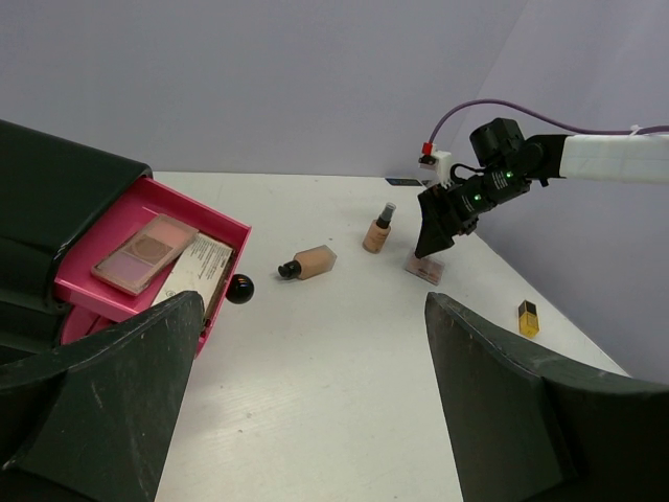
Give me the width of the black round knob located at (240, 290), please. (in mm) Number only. 25
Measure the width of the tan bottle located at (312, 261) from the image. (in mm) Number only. 42
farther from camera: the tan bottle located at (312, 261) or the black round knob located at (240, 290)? tan bottle
